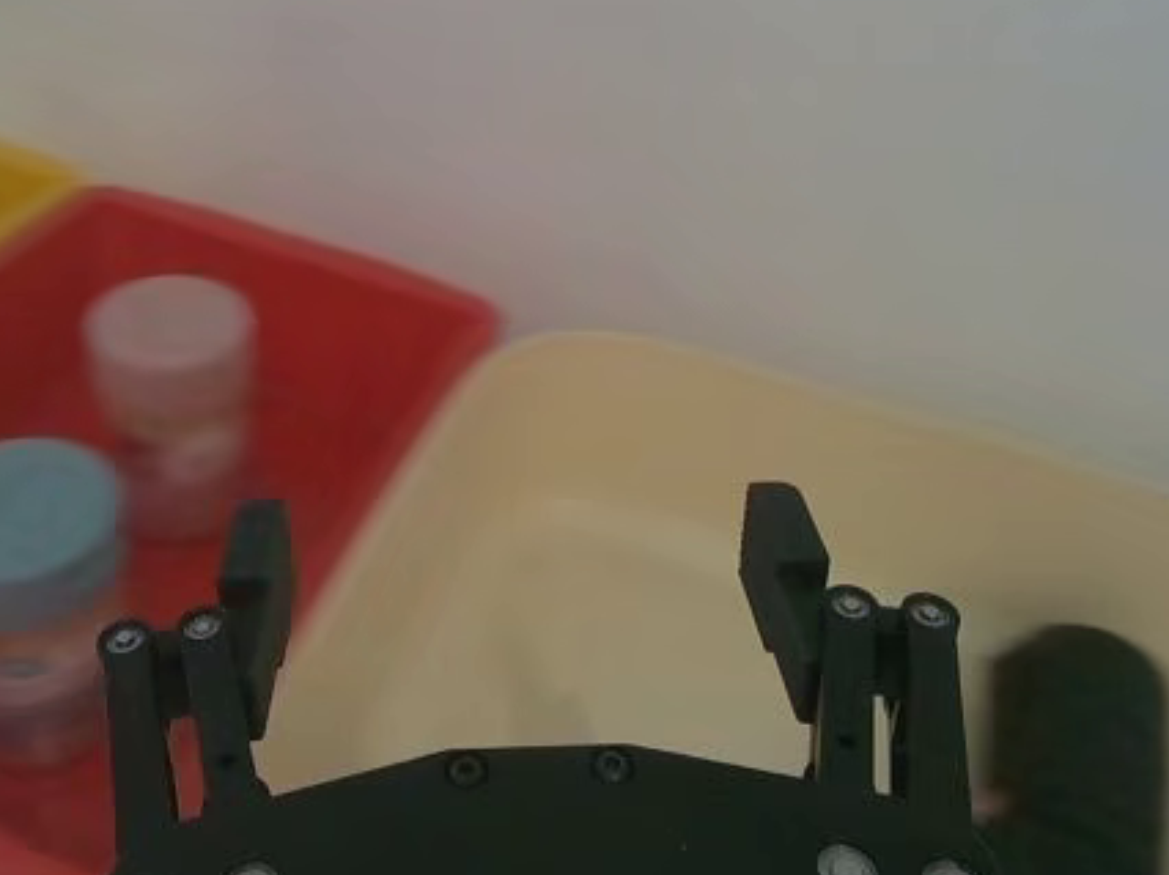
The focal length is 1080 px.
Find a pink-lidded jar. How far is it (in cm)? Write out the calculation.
Pixel: (171, 336)
Opposite edges: (171, 275), (171, 538)
Apparent span = 538 - 275 = 263 px
True span ≈ 9.0 cm
Distance from the camera = focal length · true span / apparent span = 1080 · 9.0 / 263 = 37.0 cm
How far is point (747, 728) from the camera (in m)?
0.339
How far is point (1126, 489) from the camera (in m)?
0.346
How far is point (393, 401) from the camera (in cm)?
41.3
